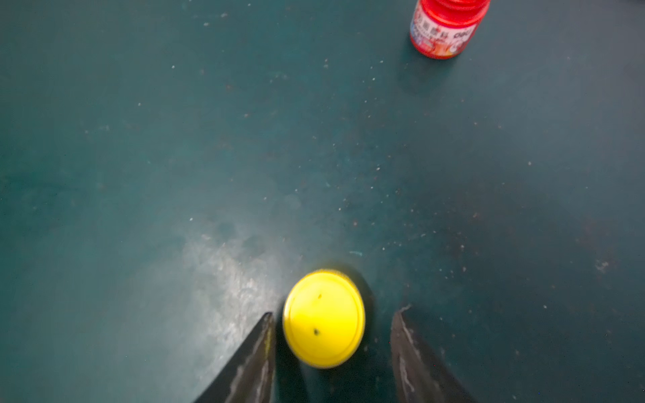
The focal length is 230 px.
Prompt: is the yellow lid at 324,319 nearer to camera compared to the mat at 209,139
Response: yes

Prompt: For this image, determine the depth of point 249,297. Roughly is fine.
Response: about 10 cm

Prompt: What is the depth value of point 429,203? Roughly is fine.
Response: about 11 cm

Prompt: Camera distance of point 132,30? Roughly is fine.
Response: about 14 cm

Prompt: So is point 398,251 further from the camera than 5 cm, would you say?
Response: yes

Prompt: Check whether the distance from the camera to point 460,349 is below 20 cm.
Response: yes

